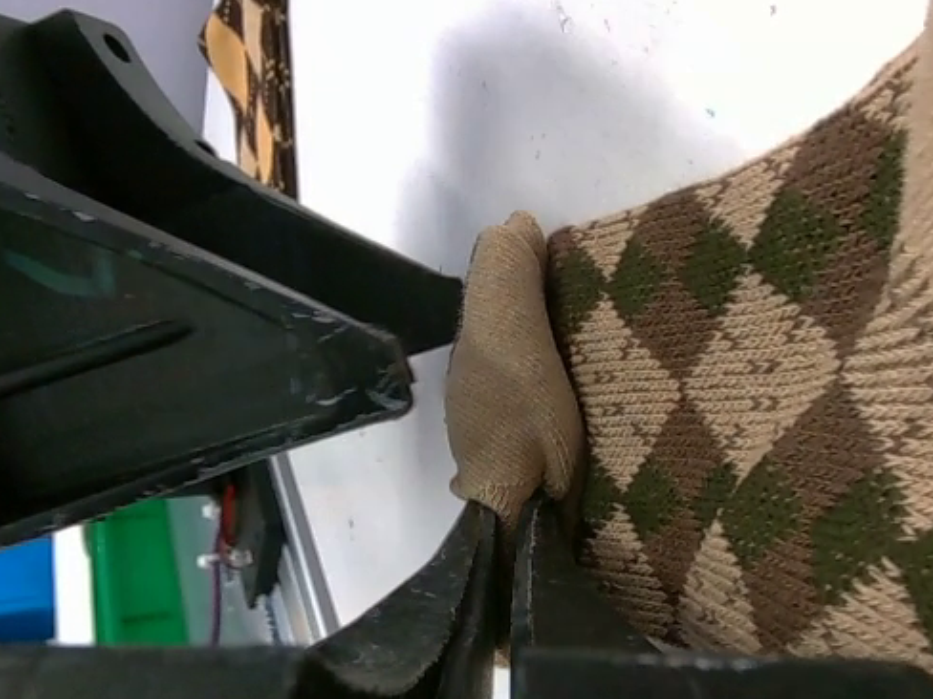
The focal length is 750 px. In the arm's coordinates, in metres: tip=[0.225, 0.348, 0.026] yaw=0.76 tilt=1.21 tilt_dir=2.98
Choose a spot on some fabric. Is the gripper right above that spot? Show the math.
Fabric: pixel (243, 42)
Spot straight below the gripper: (550, 509)
Gap right in the picture ≈ -0.277 m
Gap up in the picture ≈ 0.203 m
Picture right, in the arm's axes = (cos(yaw), sin(yaw)) = (cos(0.76), sin(0.76)) = (0.725, 0.689)
Picture up, in the arm's axes = (-sin(yaw), cos(yaw)) = (-0.689, 0.725)
Move = gap right · picture right + gap up · picture up = -0.277 · (0.725, 0.689) + 0.203 · (-0.689, 0.725) = (-0.341, -0.044) m
Target = tip + move = (0.225, 0.348) + (-0.341, -0.044) = (-0.116, 0.304) m
Distance to move = √((-0.341)² + (-0.044)²) = 0.344 m
Lined up (within 0.02 m)? 0.344 ≥ 0.02, so no
